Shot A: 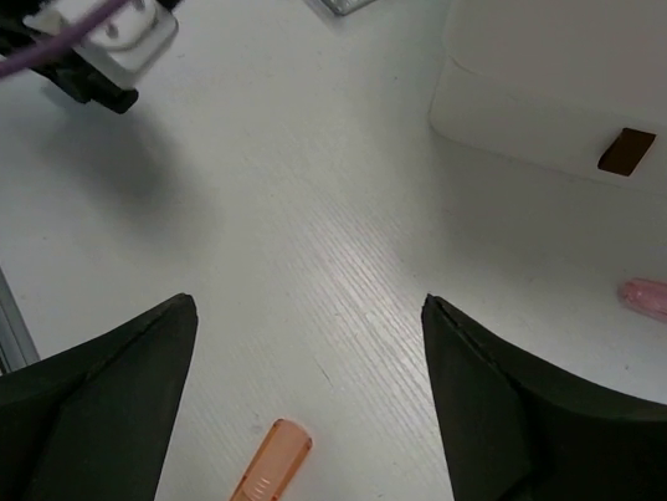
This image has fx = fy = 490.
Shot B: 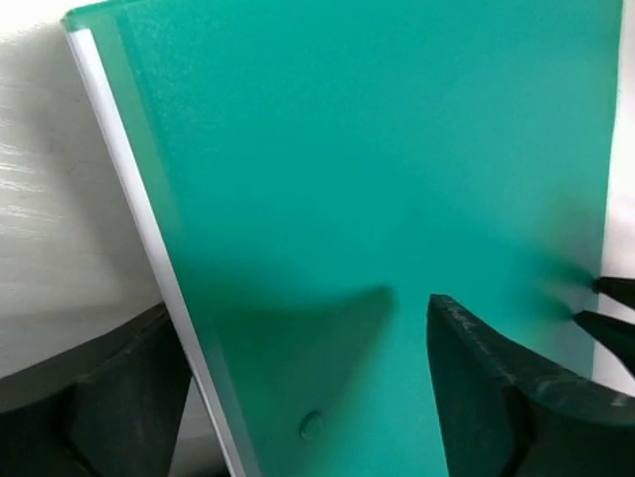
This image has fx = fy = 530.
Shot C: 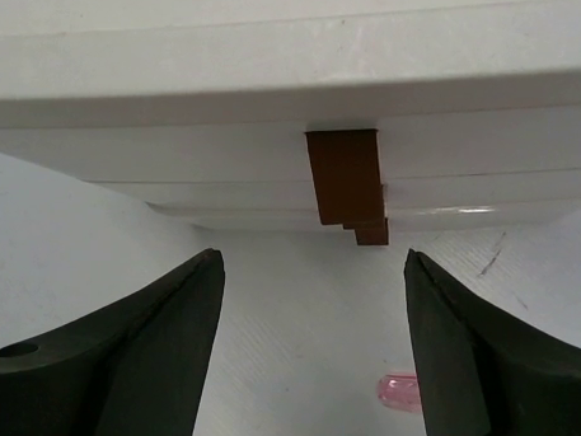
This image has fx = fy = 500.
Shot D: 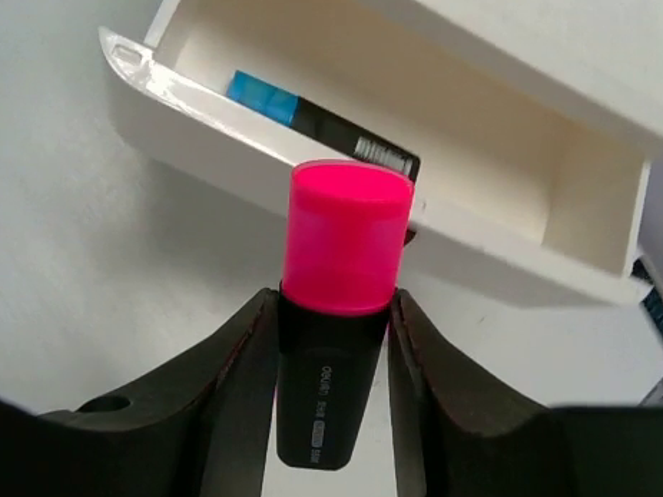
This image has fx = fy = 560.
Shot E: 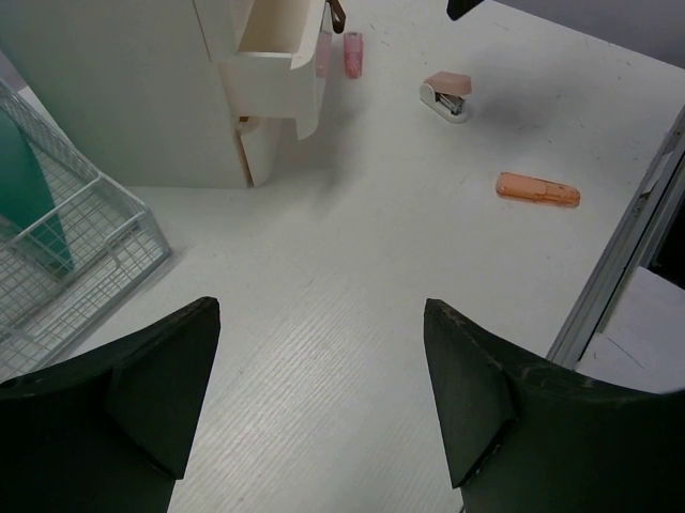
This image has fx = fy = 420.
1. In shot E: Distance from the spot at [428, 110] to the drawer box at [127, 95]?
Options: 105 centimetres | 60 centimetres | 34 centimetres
34 centimetres
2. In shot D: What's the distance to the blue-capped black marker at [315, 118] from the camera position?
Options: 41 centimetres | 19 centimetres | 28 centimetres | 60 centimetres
28 centimetres
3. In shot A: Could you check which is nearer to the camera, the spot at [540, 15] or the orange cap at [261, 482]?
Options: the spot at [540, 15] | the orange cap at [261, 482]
the spot at [540, 15]
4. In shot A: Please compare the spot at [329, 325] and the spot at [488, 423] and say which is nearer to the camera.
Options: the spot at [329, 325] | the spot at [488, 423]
the spot at [488, 423]
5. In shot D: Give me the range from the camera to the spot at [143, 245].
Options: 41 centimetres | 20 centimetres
41 centimetres
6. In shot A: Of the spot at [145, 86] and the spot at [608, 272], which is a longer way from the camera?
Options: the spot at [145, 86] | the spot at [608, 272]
the spot at [145, 86]
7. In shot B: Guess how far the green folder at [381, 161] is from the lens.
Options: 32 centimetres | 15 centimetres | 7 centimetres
15 centimetres
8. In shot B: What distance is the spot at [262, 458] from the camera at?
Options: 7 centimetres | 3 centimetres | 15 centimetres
15 centimetres
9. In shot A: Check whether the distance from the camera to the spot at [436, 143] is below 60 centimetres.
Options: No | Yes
Yes
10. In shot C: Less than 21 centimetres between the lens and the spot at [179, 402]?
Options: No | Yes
Yes
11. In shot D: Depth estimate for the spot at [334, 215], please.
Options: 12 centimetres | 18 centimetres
12 centimetres
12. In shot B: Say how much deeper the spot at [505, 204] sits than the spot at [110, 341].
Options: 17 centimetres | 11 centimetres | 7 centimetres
11 centimetres
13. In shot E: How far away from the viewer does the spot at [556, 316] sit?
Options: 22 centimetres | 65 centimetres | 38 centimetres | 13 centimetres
38 centimetres
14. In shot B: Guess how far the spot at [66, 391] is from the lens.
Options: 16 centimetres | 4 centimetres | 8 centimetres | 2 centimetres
8 centimetres
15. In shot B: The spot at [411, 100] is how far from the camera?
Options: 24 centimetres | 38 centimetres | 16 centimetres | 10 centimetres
16 centimetres
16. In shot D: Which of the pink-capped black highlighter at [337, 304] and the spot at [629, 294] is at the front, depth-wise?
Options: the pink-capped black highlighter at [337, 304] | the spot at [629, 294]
the pink-capped black highlighter at [337, 304]
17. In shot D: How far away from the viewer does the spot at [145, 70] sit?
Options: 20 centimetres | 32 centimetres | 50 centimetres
20 centimetres
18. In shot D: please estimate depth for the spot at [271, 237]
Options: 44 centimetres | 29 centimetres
44 centimetres
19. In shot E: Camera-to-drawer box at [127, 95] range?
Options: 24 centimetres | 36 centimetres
36 centimetres
